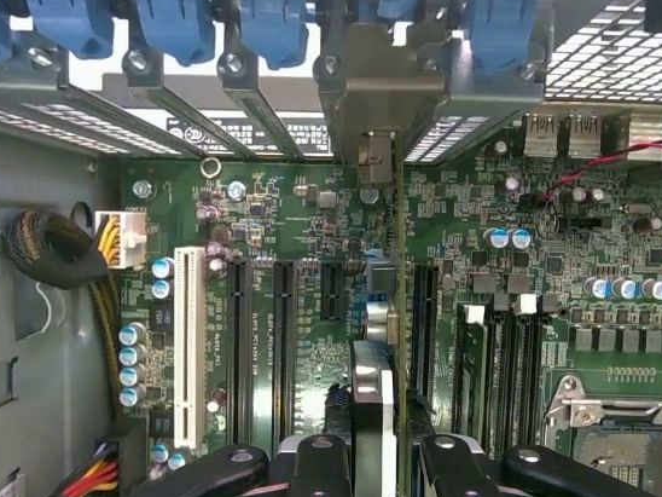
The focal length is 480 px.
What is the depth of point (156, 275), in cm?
20.3
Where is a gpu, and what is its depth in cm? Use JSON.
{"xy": [372, 412], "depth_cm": 12.8}
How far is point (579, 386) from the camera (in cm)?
21.1
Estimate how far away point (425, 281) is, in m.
0.206
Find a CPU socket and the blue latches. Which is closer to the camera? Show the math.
CPU socket: at (627, 434), depth ≈ 21.2 cm
Blue latches: at (174, 11), depth ≈ 8.4 cm
Comparison: 8.4 < 21.2
Answer: blue latches
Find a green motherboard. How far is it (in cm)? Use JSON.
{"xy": [266, 209], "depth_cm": 20.9}
